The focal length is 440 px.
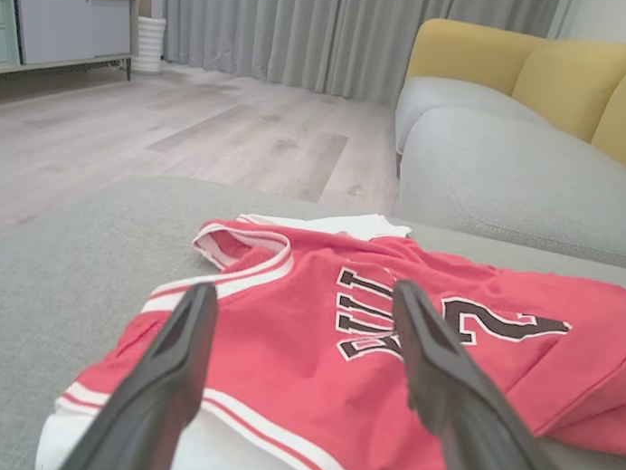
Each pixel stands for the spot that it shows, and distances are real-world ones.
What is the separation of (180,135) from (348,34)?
2.174 metres

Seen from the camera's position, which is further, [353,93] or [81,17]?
[353,93]

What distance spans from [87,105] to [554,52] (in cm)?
226.1

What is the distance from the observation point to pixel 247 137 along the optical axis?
212.8 cm

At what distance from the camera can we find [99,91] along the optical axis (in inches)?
96.73

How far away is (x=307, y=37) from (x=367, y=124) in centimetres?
121.6

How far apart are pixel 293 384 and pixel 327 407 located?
2.5 cm

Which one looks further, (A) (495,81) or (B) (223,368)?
(A) (495,81)

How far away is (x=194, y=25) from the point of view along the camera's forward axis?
12.274 ft

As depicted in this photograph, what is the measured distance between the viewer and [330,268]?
30.1 cm

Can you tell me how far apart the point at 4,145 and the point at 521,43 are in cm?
266.4

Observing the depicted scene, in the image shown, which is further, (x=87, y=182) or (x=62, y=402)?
(x=87, y=182)

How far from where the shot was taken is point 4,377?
228 millimetres

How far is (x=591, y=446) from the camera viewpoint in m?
0.228

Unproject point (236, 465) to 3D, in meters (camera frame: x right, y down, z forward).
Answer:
(-0.034, 0.102, 0.188)

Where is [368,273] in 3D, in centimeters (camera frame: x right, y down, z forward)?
(3.9, 2.7, 31.0)

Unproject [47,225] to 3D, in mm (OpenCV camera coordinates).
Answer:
(-238, -8, 388)

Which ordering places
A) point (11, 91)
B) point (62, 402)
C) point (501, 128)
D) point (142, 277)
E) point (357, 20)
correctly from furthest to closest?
point (357, 20)
point (11, 91)
point (501, 128)
point (142, 277)
point (62, 402)

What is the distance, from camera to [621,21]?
2270mm

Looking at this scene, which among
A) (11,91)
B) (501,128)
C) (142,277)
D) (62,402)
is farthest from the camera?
(11,91)

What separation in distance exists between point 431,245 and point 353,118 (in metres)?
2.666

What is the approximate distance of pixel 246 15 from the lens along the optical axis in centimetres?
365.2

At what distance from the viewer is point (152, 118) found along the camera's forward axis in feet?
6.993
